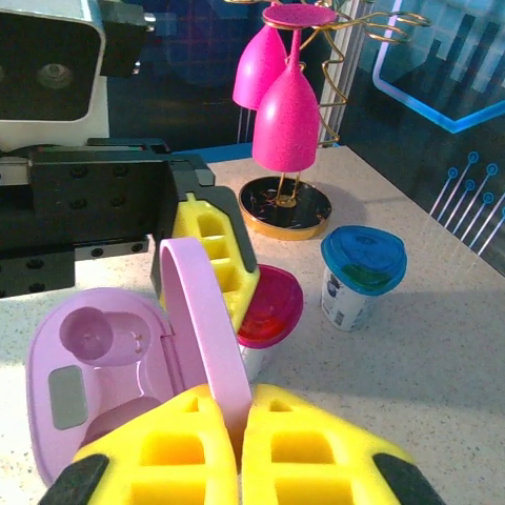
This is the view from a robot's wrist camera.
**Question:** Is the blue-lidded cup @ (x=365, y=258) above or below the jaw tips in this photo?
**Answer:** above

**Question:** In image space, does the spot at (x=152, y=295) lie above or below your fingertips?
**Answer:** above

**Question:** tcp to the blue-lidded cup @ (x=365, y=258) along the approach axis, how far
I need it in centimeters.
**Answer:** 35.1 cm

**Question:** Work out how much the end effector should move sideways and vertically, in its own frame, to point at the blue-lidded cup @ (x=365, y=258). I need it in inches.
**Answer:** right 5.8 in; down 5.4 in

